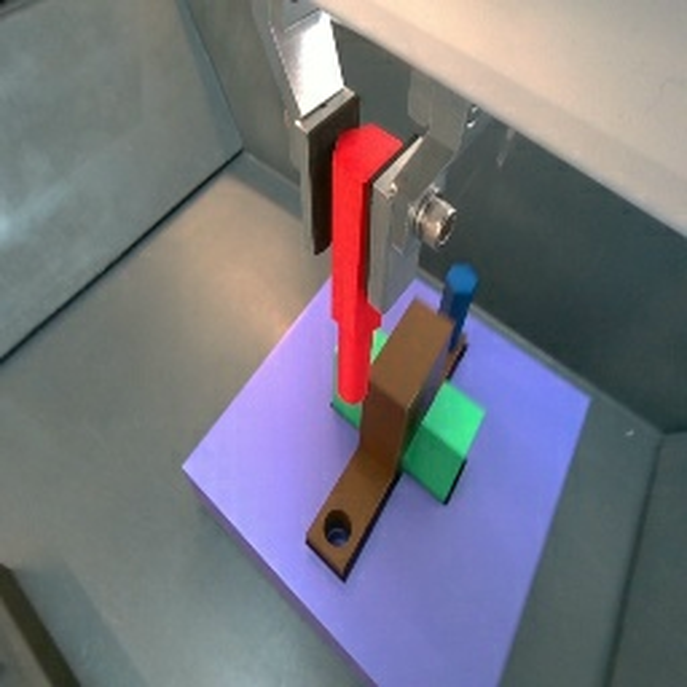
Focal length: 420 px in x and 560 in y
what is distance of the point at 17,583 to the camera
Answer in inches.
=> 12.3 inches
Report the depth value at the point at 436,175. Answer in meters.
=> 0.108 meters
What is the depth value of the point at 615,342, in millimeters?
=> 372 millimeters
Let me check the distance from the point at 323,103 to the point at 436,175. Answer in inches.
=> 1.7 inches
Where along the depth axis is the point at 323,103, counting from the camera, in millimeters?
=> 129 millimeters
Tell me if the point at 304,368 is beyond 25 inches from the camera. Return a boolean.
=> false
